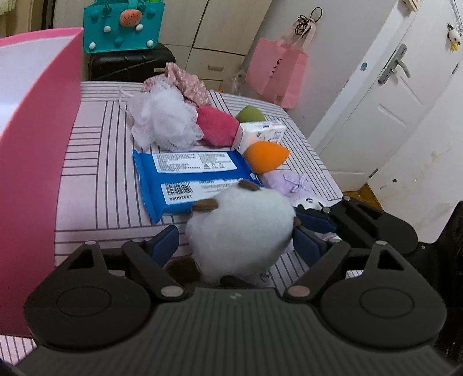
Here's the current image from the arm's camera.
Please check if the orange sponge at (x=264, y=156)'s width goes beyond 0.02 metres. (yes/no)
Yes
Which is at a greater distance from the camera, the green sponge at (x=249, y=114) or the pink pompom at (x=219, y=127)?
The green sponge
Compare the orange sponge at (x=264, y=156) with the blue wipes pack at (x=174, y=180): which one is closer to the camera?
The blue wipes pack
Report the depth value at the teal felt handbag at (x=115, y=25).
0.530 metres
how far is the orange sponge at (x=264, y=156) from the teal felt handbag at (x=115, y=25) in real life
0.739 metres
